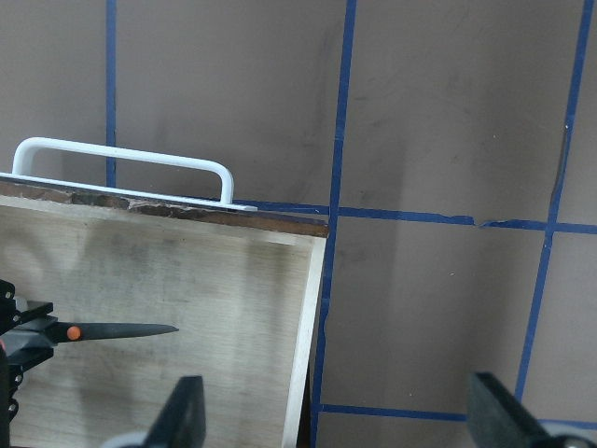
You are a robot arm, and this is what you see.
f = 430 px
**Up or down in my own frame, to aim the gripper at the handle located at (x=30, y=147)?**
up

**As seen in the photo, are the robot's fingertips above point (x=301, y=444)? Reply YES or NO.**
YES

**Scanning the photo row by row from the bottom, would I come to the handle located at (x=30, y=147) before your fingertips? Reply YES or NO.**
NO

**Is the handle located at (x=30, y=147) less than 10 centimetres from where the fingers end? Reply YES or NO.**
NO

